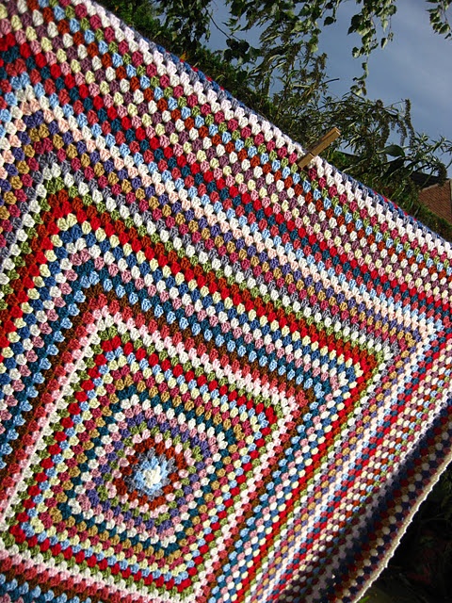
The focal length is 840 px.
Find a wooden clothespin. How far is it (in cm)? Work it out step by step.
Pixel: (319, 146)
Endpoints: (298, 166), (337, 129)
Apparent span = √((337 - 298)² + (166 - 129)²) = 54 px
Real span ≈ 7.2 cm
Depth = focal length × real span / apparent span = 840 × 7.2 / 54 = 112.0 cm
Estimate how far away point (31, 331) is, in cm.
106.2
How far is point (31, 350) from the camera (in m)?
1.069
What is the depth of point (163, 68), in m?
1.053
